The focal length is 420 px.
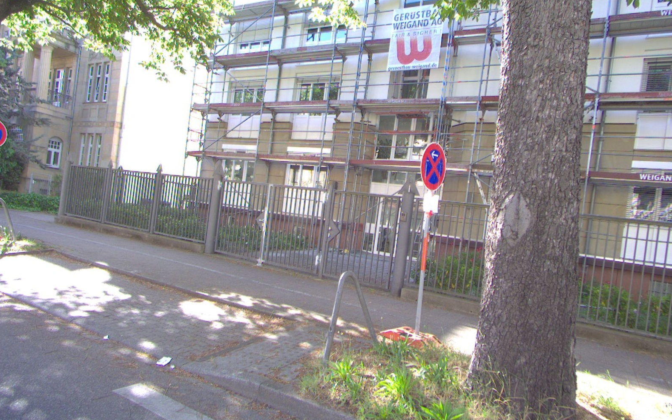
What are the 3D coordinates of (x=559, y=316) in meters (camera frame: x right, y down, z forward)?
(1.68, 0.77, 3.08)

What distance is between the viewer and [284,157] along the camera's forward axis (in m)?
16.2

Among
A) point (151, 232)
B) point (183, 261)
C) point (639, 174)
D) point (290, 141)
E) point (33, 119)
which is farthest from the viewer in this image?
point (33, 119)

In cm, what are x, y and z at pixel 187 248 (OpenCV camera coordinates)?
(-403, 101, 1152)

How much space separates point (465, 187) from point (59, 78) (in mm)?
29194

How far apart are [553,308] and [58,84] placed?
114 ft

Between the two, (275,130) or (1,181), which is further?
(1,181)

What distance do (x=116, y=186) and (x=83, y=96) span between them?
15822mm

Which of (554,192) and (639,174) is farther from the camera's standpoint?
(639,174)

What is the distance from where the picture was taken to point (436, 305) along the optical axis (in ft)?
25.8

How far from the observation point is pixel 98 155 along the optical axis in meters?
25.1

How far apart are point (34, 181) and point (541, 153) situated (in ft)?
94.6

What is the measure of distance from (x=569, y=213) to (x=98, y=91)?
2764 centimetres

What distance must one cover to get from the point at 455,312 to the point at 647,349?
2.90 m

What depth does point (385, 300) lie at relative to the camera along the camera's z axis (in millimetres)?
7867

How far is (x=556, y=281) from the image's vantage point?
3081 millimetres

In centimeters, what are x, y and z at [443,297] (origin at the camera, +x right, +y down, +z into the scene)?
(204, 159, 786)

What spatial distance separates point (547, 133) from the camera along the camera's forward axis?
3.16m

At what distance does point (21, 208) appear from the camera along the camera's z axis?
19.5 metres

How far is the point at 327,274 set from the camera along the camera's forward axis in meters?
9.93

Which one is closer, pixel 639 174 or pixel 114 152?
pixel 639 174

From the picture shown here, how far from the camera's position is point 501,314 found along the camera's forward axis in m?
7.25

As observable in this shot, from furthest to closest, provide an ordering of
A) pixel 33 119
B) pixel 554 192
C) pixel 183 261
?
pixel 33 119 > pixel 183 261 > pixel 554 192
